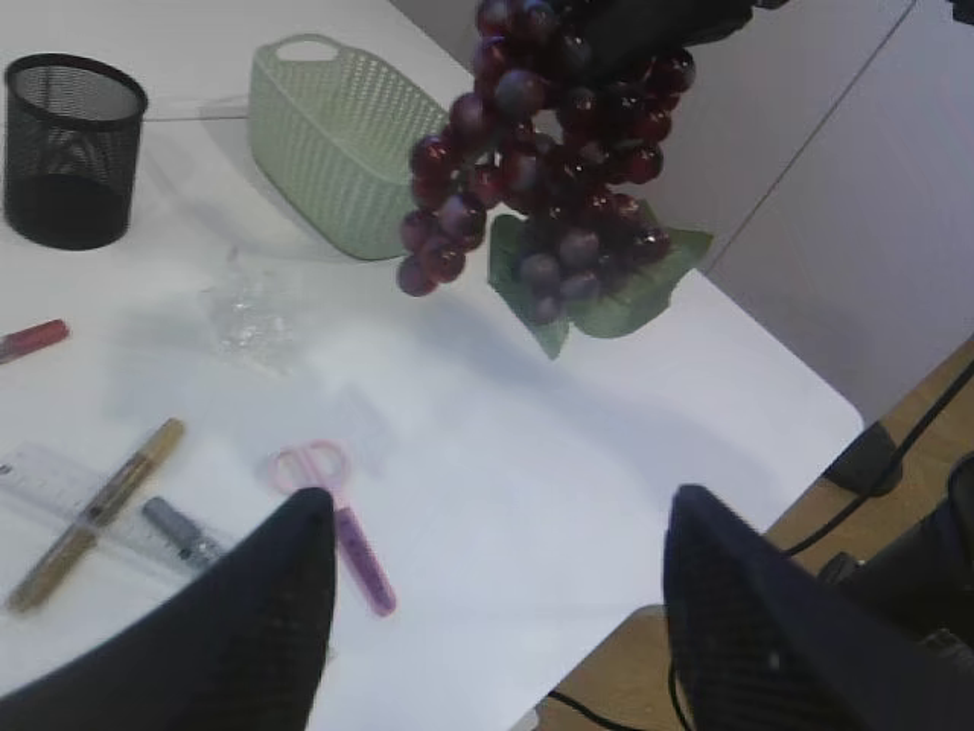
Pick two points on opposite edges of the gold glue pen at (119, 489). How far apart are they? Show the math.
Physical span ≈ 12.9 cm
Edge pixels: (16, 611), (178, 421)
Span in pixels = √((178 − 16)² + (611 − 421)²) = 250 px
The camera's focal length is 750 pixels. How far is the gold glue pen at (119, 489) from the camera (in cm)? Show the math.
Distance = focal length × physical span / span in pixels = 750 × 12.9 / 250 = 38.7 cm
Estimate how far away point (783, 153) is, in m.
1.162
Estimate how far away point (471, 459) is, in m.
0.540
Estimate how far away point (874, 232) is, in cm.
112.1
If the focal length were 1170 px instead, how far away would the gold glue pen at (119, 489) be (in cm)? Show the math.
Distance = focal length × physical span / span in pixels = 1170 × 12.9 / 250 = 60.4 cm
